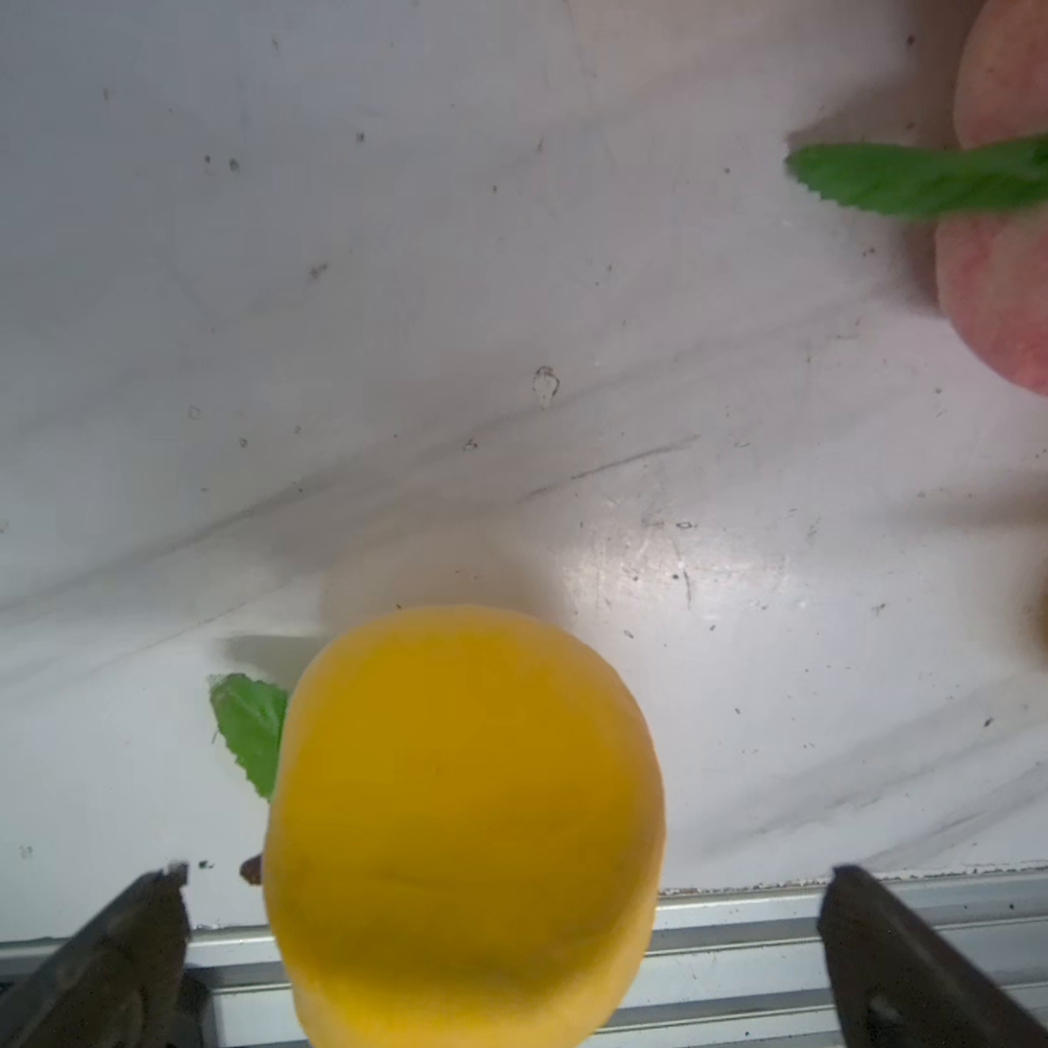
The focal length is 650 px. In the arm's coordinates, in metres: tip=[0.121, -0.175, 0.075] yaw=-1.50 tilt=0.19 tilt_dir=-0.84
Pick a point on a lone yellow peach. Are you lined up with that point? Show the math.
Lone yellow peach: at (461, 828)
Spot straight below the gripper: (487, 896)
Error right in the picture ≈ -0.003 m
Error up in the picture ≈ 0.010 m
Picture right, in the arm's axes = (cos(yaw), sin(yaw)) = (cos(-1.50), sin(-1.50)) = (0.071, -0.997)
Picture up, in the arm's axes = (-sin(yaw), cos(yaw)) = (0.997, 0.071)
Move = error right * picture right + error up * picture up = -0.003 * (0.071, -0.997) + 0.010 * (0.997, 0.071) = (0.010, 0.004) m
Goal = tip + move = (0.121, -0.175) + (0.010, 0.004) = (0.131, -0.171) m
Length of the move = sqrt(0.010^2 + 0.004^2) = 0.011 m
Lined up (within 0.02 m)? 0.011 < 0.02, so yes
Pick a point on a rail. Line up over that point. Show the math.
Rail: at (1031, 910)
Spot straight below the gripper: (487, 896)
Error right in the picture ≈ 0.189 m
Error up in the picture ≈ -0.104 m
Picture right, in the arm's axes = (cos(yaw), sin(yaw)) = (cos(-1.50), sin(-1.50)) = (0.071, -0.997)
Picture up, in the arm's axes = (-sin(yaw), cos(yaw)) = (0.997, 0.071)
Move = error right * picture right + error up * picture up = 0.189 * (0.071, -0.997) + (-0.104) * (0.997, 0.071) = (-0.090, -0.196) m
Goal = tip + move = (0.121, -0.175) + (-0.090, -0.196) = (0.031, -0.371) m
Length of the move = sqrt((-0.090)^2 + (-0.196)^2) = 0.216 m
Already lined up (within 0.02 m)? 0.216 >= 0.02, so no
